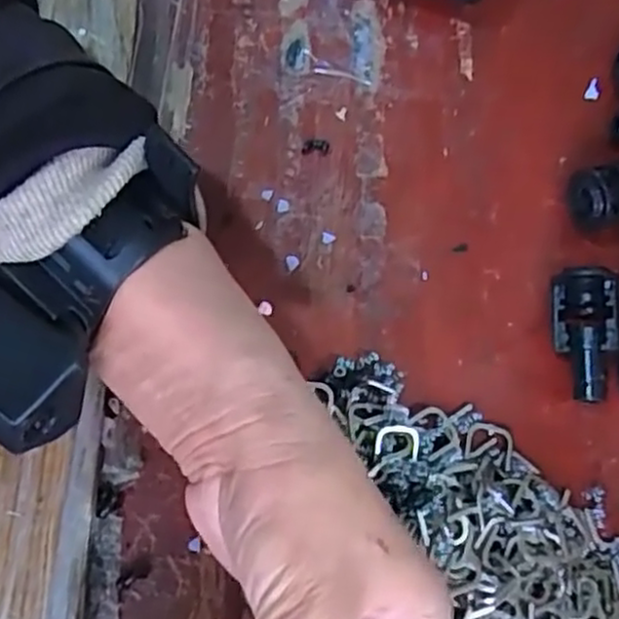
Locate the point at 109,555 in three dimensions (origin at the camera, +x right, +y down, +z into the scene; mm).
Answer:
(-75, 92, 267)

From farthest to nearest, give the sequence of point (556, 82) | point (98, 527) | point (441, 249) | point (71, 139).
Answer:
1. point (556, 82)
2. point (441, 249)
3. point (98, 527)
4. point (71, 139)

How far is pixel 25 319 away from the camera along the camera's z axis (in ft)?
0.672

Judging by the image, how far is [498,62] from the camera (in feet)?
1.112

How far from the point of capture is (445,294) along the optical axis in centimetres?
30.8

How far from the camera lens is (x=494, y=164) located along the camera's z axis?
12.89 inches

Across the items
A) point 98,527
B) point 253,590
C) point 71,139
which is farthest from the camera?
point 98,527

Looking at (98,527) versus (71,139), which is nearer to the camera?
(71,139)

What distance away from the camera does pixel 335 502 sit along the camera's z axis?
0.191m

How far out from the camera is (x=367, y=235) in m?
0.308

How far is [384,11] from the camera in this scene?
340 mm

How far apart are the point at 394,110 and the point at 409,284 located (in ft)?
0.272

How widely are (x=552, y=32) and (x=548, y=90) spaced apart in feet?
0.096

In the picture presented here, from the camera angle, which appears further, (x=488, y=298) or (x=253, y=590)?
(x=488, y=298)

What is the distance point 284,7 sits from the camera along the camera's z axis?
33.5cm

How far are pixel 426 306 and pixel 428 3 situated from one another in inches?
5.89

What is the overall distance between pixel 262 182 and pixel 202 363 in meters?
0.128

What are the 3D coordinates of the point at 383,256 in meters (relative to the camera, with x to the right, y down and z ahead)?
(0.031, -0.023, 0.308)

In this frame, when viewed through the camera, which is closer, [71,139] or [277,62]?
[71,139]

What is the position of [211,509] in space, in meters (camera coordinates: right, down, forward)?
(-0.028, 0.057, 0.204)

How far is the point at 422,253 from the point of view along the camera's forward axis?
1.013 ft

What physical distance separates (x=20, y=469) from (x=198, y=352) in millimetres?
101

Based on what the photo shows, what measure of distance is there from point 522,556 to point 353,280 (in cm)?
12.4
